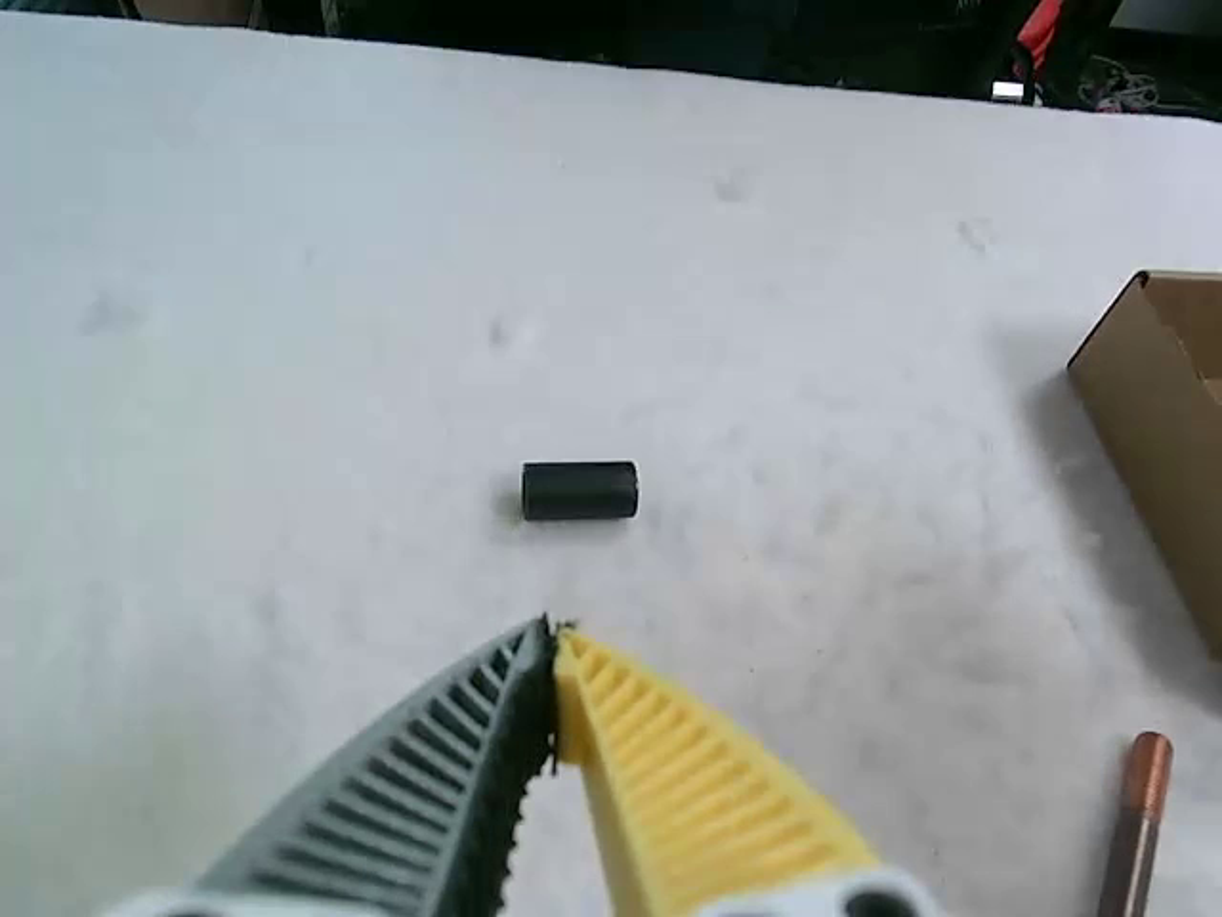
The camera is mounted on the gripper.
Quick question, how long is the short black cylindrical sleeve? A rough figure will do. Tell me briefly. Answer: I'd put the short black cylindrical sleeve at 36 mm.
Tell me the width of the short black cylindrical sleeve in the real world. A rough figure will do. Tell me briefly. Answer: Approximately 18 mm.
